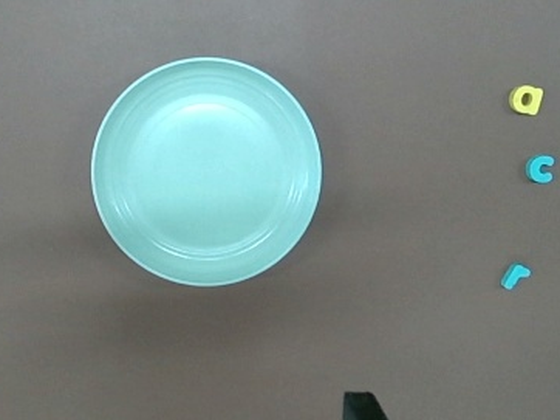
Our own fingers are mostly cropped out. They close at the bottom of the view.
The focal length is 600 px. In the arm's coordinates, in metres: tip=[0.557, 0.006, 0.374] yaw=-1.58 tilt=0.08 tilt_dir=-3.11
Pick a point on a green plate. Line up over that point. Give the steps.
Green plate: pixel (204, 174)
Spot straight below the gripper: (193, 179)
Offset right in the picture ≈ 0.010 m
Offset up in the picture ≈ 0.005 m
Picture right, in the arm's axes = (cos(yaw), sin(yaw)) = (cos(-1.58), sin(-1.58)) = (-0.009, -1.000)
Picture up, in the arm's axes = (-sin(yaw), cos(yaw)) = (1.000, -0.009)
Move = offset right * picture right + offset up * picture up = 0.010 * (-0.009, -1.000) + 0.005 * (1.000, -0.009) = (0.005, -0.010) m
Goal = tip + move = (0.557, 0.006) + (0.005, -0.010) = (0.562, -0.004) m
Length of the move = sqrt(0.005^2 + (-0.010)^2) = 0.011 m
Already lined up (within 0.02 m)? 0.011 < 0.02, so yes
